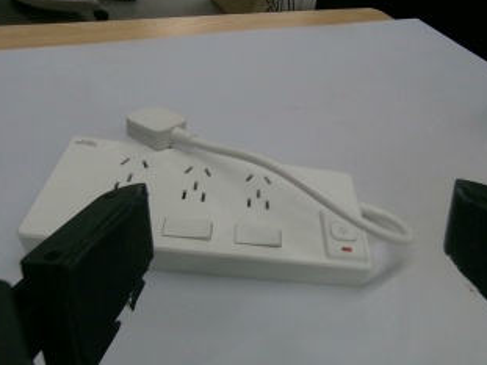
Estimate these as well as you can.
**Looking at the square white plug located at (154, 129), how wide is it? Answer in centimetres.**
I'd say 3.6cm.

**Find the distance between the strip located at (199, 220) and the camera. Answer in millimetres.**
About 214mm.

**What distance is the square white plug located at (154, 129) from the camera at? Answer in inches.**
Maybe 9.5in.

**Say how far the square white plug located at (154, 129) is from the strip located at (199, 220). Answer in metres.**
I'd say 0.077m.

